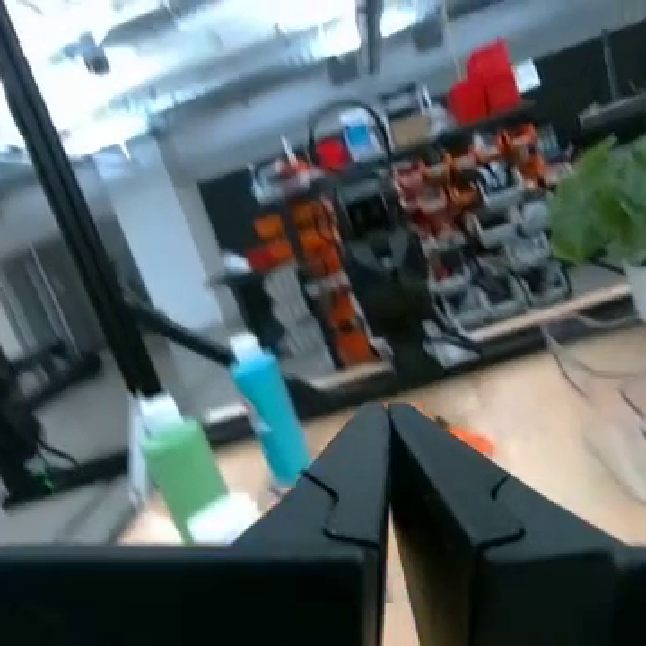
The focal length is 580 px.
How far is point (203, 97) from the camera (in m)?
4.30
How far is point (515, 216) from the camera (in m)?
2.25
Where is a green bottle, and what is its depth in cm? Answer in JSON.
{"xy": [187, 478], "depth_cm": 45.0}
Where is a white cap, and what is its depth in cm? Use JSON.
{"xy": [246, 349], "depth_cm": 60.9}
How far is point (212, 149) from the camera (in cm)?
435.3
